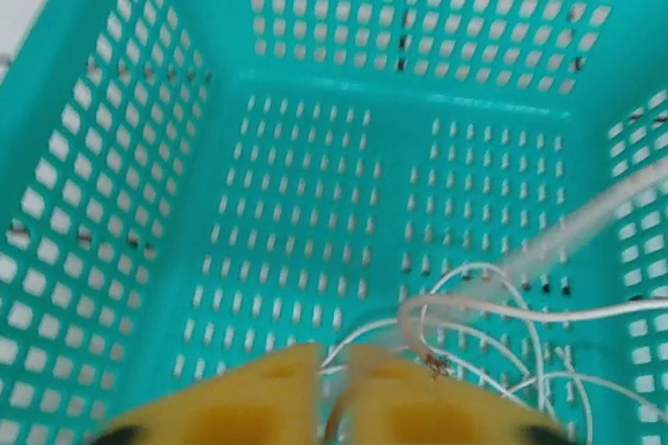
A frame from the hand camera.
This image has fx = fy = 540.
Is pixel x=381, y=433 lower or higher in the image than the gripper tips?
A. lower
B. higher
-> A
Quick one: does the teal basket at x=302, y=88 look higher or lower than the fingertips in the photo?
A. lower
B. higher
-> B
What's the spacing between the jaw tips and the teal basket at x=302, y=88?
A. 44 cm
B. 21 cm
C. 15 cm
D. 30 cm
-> B
